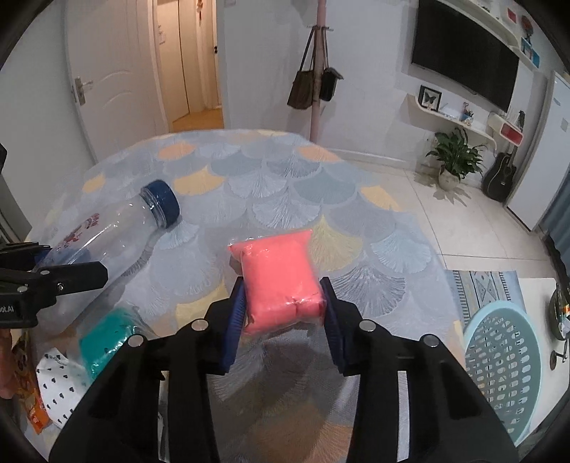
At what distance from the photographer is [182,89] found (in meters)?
2.317

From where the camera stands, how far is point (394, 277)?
0.467 ft

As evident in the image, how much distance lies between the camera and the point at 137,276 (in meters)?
0.143

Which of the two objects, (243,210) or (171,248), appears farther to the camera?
(243,210)

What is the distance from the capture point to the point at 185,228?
0.575 ft

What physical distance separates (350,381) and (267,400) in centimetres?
4.8

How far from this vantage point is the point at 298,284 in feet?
0.352

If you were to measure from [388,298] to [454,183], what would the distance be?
1.875 m

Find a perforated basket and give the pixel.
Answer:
(506, 360)

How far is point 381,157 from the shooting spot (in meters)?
1.602

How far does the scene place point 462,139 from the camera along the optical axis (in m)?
1.220

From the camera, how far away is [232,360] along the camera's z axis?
72 millimetres

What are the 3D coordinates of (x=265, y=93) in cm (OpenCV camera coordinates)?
(-14.2, -99.7, 136.3)

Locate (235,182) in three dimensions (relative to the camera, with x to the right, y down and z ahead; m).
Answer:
(-0.050, -0.049, 0.213)

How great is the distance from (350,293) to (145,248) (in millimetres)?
165

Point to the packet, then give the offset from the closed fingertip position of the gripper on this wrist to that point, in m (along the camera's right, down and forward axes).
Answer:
(281,278), offset (-0.003, -0.013, -0.019)

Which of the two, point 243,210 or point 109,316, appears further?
point 243,210

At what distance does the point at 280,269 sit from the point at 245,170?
14.8cm

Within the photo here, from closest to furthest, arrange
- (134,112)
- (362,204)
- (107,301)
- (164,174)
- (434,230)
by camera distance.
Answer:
(107,301) < (362,204) < (164,174) < (434,230) < (134,112)
